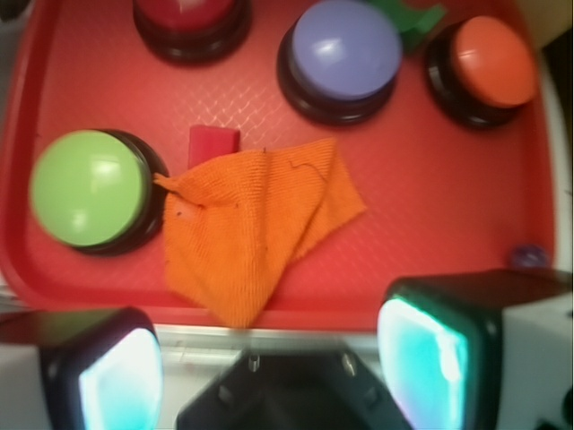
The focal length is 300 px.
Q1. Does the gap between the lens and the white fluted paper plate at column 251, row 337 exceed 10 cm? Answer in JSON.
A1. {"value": null}

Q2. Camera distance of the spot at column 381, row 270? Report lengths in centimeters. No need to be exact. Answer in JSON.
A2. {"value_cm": 21}

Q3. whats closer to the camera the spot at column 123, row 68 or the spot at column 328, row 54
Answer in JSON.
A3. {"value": "spot at column 328, row 54"}

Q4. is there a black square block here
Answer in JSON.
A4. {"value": false}

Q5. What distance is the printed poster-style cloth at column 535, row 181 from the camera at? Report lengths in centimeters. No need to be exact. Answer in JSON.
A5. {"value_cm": null}

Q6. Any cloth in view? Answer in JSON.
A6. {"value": true}

